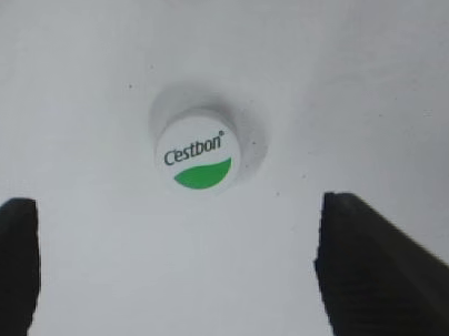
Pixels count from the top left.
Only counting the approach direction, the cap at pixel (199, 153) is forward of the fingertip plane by 58 millimetres.
